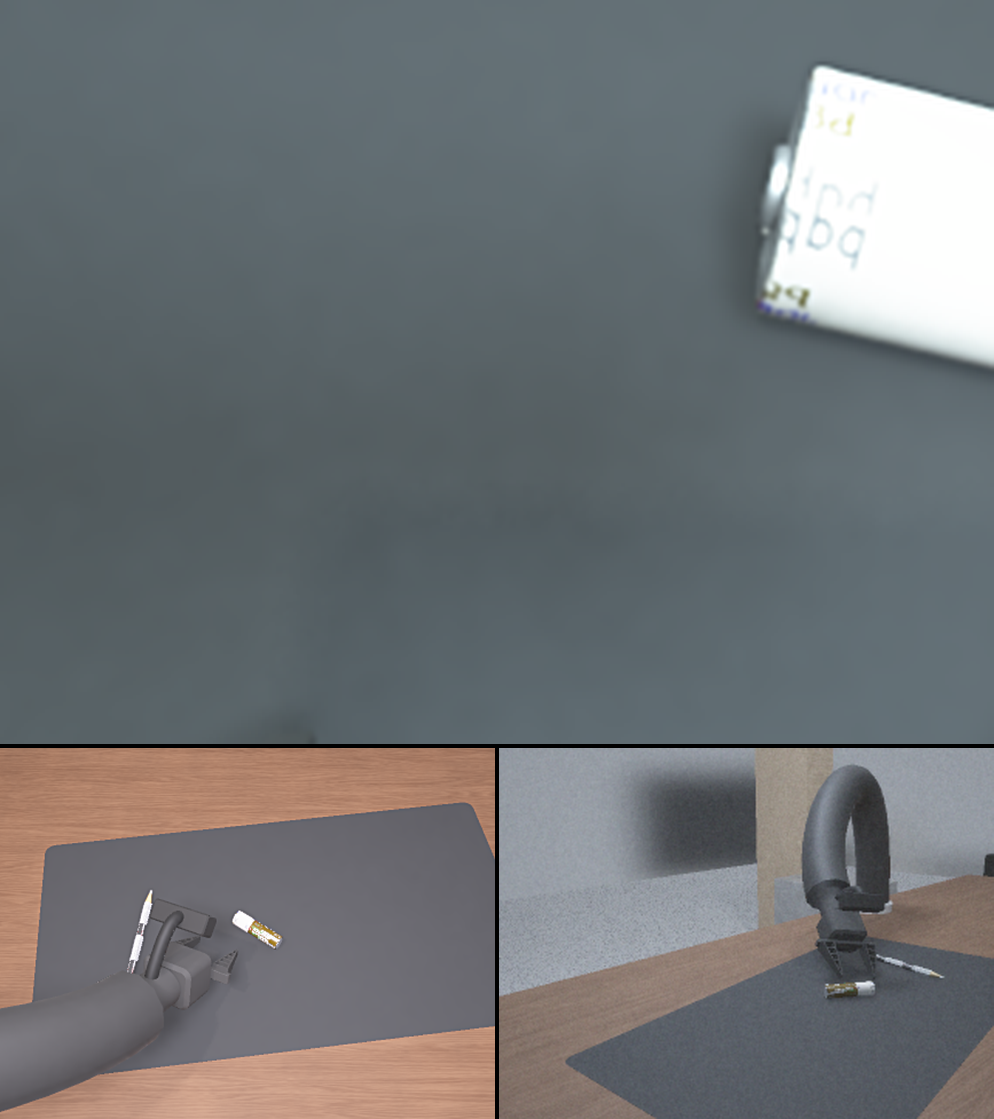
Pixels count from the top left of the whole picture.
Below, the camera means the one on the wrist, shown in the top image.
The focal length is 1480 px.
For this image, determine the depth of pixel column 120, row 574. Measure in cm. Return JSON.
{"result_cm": 10}
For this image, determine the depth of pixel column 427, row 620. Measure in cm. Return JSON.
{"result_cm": 10}
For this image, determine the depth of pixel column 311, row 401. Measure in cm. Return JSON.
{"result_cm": 11}
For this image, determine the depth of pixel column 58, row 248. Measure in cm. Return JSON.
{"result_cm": 12}
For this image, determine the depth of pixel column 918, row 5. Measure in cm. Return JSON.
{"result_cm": 13}
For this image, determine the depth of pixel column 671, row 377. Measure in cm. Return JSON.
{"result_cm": 11}
